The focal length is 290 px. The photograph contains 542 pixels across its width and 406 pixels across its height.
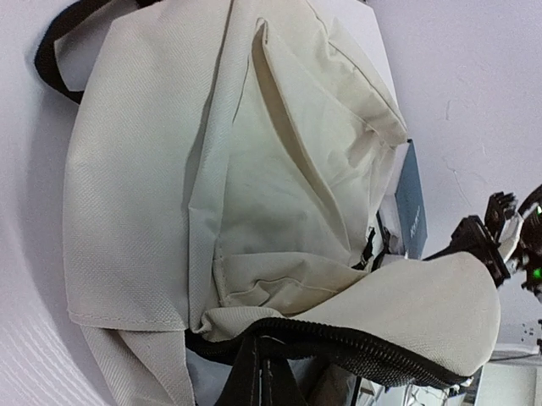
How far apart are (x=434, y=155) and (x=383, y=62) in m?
0.247

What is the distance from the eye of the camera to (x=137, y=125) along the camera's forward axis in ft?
0.423

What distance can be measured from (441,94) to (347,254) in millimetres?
469

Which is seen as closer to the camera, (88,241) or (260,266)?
(88,241)

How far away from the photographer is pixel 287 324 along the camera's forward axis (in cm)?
9.9

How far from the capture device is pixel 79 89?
132 millimetres

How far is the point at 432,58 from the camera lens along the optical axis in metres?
0.505

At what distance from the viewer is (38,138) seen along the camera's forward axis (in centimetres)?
11.8

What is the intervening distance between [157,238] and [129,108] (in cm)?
6.6

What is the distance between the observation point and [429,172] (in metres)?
0.613

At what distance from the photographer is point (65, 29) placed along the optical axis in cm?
12.1

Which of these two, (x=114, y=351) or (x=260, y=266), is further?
(x=260, y=266)

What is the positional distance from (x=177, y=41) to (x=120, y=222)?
0.329ft

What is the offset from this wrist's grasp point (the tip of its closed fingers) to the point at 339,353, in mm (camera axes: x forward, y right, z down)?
(1, 28, 6)

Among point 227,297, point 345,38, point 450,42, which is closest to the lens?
point 227,297

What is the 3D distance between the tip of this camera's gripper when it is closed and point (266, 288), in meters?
0.116

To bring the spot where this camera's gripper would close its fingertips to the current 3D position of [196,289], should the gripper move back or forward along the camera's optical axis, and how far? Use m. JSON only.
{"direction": "forward", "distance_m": 0.054}

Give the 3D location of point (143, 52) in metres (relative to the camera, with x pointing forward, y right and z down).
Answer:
(0.127, -0.062, -0.075)

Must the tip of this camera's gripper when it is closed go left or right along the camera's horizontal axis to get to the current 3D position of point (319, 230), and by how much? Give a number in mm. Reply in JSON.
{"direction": "right", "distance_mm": 53}

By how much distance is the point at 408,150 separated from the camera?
48.2 centimetres

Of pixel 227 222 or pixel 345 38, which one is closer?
pixel 227 222

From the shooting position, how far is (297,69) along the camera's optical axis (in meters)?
0.237

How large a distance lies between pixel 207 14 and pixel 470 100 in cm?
59.8

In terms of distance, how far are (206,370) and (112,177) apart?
151 millimetres

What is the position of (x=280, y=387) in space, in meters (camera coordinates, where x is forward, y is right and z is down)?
(0.061, 0.004, 0.047)

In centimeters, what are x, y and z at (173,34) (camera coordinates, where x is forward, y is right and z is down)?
(13.4, -4.9, -8.9)

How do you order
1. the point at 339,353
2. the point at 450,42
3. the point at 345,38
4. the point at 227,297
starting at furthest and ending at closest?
the point at 450,42, the point at 345,38, the point at 227,297, the point at 339,353
